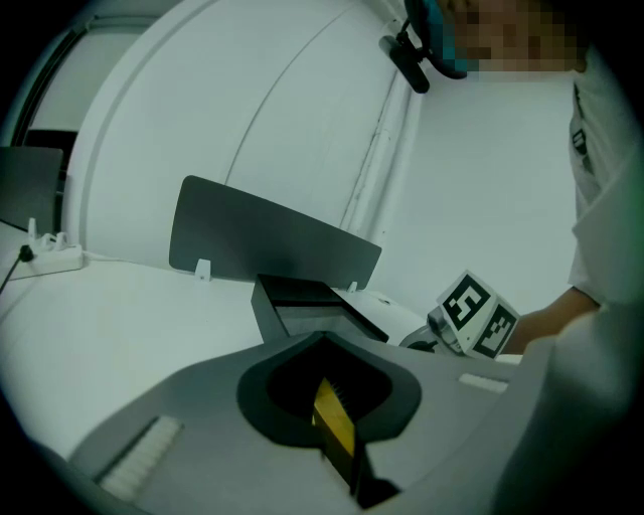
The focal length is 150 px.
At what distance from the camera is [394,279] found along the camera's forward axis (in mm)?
834

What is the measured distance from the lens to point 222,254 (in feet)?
1.194

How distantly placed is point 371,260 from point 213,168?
734mm

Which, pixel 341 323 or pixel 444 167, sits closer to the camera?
pixel 341 323

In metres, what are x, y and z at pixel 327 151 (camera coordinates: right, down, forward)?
(0.023, -0.437, 0.555)

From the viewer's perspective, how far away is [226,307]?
0.966ft

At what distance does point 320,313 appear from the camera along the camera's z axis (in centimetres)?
30.9

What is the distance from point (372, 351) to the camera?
0.218ft

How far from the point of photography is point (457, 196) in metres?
0.629

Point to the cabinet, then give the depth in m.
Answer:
(302, 302), 0.306 m

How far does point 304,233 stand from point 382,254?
0.610m

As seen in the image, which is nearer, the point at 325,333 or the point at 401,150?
the point at 325,333

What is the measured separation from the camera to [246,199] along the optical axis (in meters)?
0.350

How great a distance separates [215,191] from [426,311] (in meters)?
0.998

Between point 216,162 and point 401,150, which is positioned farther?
point 401,150

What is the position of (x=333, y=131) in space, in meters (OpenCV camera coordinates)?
(0.049, -0.532, 0.534)

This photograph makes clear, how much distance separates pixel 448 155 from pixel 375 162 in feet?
1.825

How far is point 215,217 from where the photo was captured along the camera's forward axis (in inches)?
12.76
